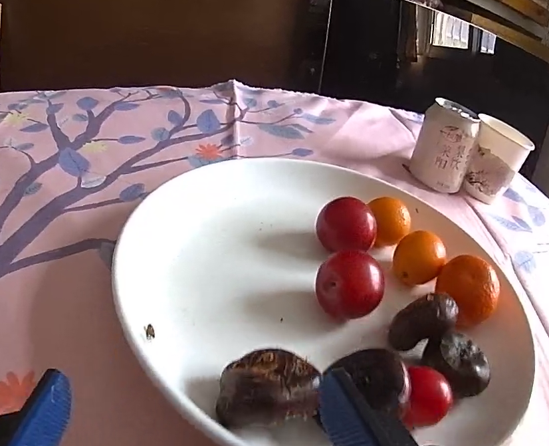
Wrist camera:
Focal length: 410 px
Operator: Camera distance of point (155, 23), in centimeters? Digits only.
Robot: 94.5
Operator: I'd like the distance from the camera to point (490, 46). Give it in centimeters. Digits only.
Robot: 110.0
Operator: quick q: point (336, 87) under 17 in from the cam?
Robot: nope
